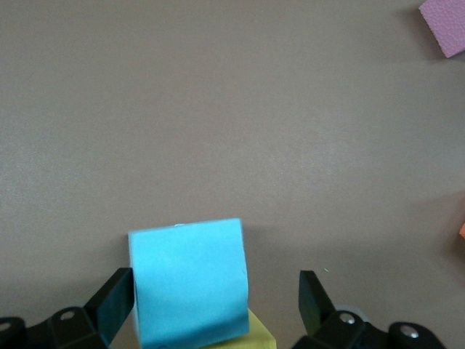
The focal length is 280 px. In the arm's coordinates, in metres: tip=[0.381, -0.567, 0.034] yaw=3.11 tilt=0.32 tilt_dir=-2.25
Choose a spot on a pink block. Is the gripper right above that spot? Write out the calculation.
Pink block: pixel (445, 14)
Going straight down, the gripper lands at: (217, 284)
Offset right in the picture: about 0.220 m
Offset up in the picture: about 0.225 m
Picture right, in the arm's axes = (cos(yaw), sin(yaw)) = (cos(3.11), sin(3.11)) = (-1.000, 0.032)
Picture up, in the arm's axes = (-sin(yaw), cos(yaw)) = (-0.032, -1.000)
Move = offset right * picture right + offset up * picture up = 0.220 * (-1.000, 0.032) + 0.225 * (-0.032, -1.000) = (-0.227, -0.218) m
Goal = tip + move = (0.381, -0.567) + (-0.227, -0.218) = (0.154, -0.785) m
Distance to move = sqrt((-0.227)^2 + (-0.218)^2) = 0.315 m
Lined up (within 0.02 m)? 0.315 >= 0.02, so no
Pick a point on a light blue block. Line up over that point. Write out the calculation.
Light blue block: pixel (189, 267)
Going straight down, the gripper lands at: (217, 284)
Offset right in the picture: about -0.016 m
Offset up in the picture: about 0.012 m
Picture right, in the arm's axes = (cos(yaw), sin(yaw)) = (cos(3.11), sin(3.11)) = (-1.000, 0.032)
Picture up, in the arm's axes = (-sin(yaw), cos(yaw)) = (-0.032, -1.000)
Move = offset right * picture right + offset up * picture up = -0.016 * (-1.000, 0.032) + 0.012 * (-0.032, -1.000) = (0.016, -0.013) m
Goal = tip + move = (0.381, -0.567) + (0.016, -0.013) = (0.397, -0.580) m
Distance to move = sqrt(0.016^2 + (-0.013)^2) = 0.021 m
Lined up already (within 0.02 m)? 0.021 >= 0.02, so no
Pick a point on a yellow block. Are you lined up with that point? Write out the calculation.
Yellow block: pixel (259, 338)
Going straight down, the gripper lands at: (217, 284)
Offset right in the picture: about 0.020 m
Offset up in the picture: about -0.026 m
Picture right, in the arm's axes = (cos(yaw), sin(yaw)) = (cos(3.11), sin(3.11)) = (-1.000, 0.032)
Picture up, in the arm's axes = (-sin(yaw), cos(yaw)) = (-0.032, -1.000)
Move = offset right * picture right + offset up * picture up = 0.020 * (-1.000, 0.032) + (-0.026) * (-0.032, -1.000) = (-0.019, 0.027) m
Goal = tip + move = (0.381, -0.567) + (-0.019, 0.027) = (0.362, -0.540) m
Distance to move = sqrt((-0.019)^2 + 0.027^2) = 0.033 m
Lined up (within 0.02 m)? 0.033 >= 0.02, so no
